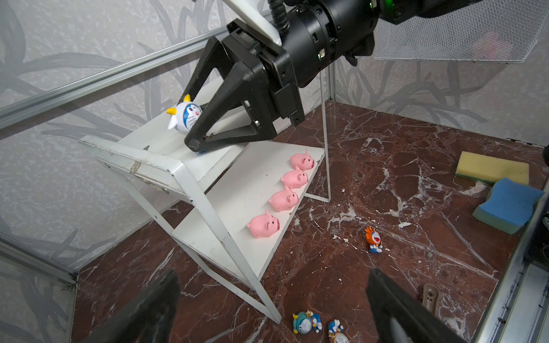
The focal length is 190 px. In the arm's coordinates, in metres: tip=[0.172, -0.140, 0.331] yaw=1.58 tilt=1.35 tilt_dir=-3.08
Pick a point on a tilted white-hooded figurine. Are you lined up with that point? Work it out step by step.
Tilted white-hooded figurine: pixel (185, 116)
Spot straight below the gripper: below the picture
Gap right in the picture ≈ -0.066 m
Gap up in the picture ≈ 0.117 m
Picture right, in the arm's axes = (cos(yaw), sin(yaw)) = (cos(1.58), sin(1.58)) = (-0.009, 1.000)
Picture up, in the arm's axes = (-sin(yaw), cos(yaw)) = (-1.000, -0.009)
Move = gap right × picture right + gap up × picture up = -0.066 × (-0.009, 1.000) + 0.117 × (-1.000, -0.009) = (-0.116, -0.067) m
Goal = tip + move = (0.172, -0.140) + (-0.116, -0.067) = (0.056, -0.207) m
Length of the move = √((-0.116)² + (-0.067)²) = 0.134 m
Lined up (within 0.02 m)? 0.134 ≥ 0.02, so no
